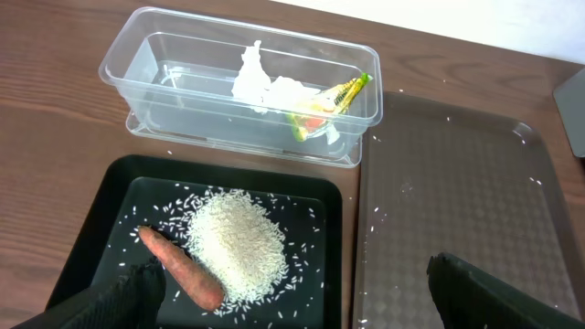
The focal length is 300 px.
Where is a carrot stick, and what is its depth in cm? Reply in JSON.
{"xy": [197, 283], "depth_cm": 29.9}
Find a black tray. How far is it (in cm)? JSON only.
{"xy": [143, 178], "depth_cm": 37.2}
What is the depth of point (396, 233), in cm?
38.0
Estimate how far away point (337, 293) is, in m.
0.311
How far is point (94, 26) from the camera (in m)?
0.494
